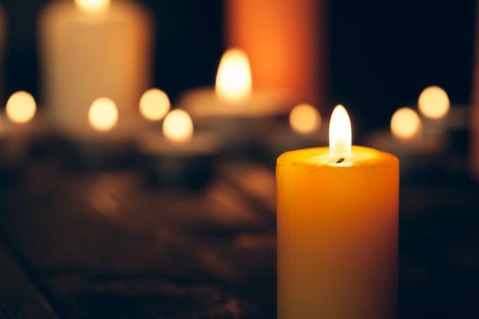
the burning candle located at column 338, row 229 depth value: 19in
the candle top rim located at column 352, row 163 z distance from camera: 19in
camera range to the candle located at column 233, row 93: 31in
pixel column 447, row 37 observed depth: 34in
pixel column 174, row 128 z distance from camera: 28in
the candle located at column 233, row 93 / the burning candle located at column 338, row 229 distance: 13in
the candle top rim located at column 352, row 163 → pixel column 174, row 128 length: 10in
pixel column 246, row 102 to pixel column 328, row 12 dist: 6in
